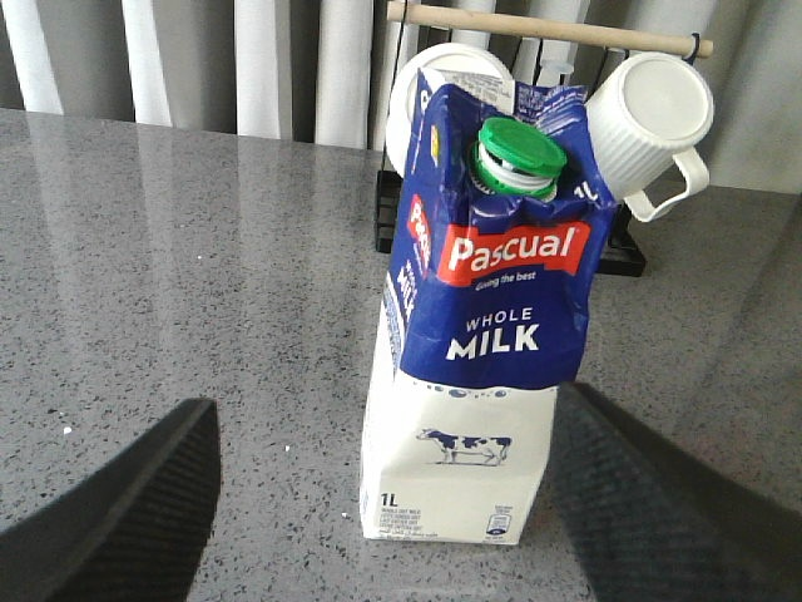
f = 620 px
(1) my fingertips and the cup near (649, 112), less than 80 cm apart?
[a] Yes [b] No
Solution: a
